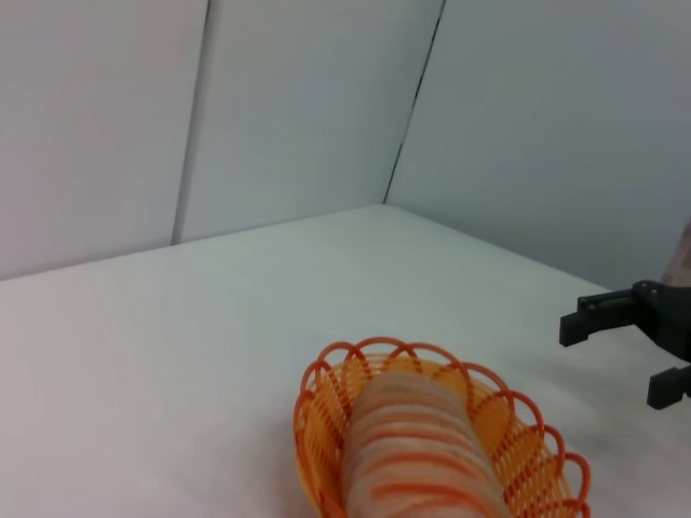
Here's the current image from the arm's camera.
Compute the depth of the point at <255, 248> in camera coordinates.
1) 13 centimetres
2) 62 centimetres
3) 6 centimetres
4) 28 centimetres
2
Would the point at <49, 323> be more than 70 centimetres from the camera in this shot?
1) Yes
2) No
2
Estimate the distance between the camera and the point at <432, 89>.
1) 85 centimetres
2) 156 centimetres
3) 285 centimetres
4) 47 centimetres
1
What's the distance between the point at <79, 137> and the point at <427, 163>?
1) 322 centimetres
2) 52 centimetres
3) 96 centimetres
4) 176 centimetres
2
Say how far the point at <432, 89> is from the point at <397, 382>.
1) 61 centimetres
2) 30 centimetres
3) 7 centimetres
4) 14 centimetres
1
